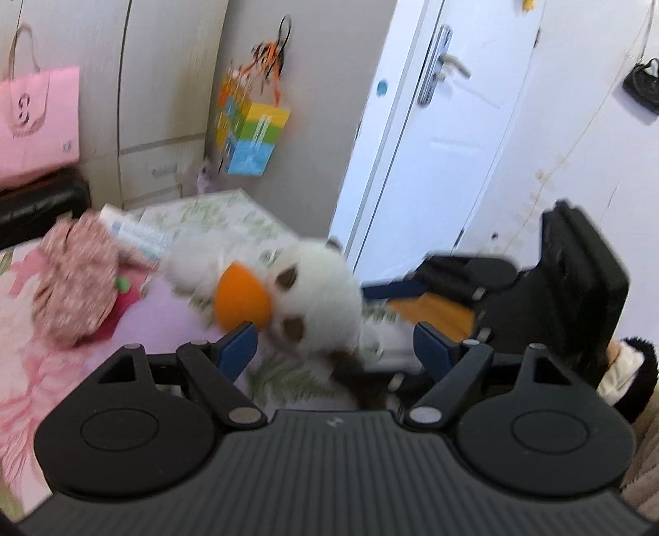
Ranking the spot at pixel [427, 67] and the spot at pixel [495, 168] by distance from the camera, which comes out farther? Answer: spot at pixel [495, 168]
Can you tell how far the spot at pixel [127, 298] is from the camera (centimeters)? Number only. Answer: 17.9
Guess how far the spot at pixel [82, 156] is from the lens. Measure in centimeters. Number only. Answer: 66.0
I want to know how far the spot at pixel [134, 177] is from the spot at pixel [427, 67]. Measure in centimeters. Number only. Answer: 94.6
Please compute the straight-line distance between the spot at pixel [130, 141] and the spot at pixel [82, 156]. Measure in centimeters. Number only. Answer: 17.3
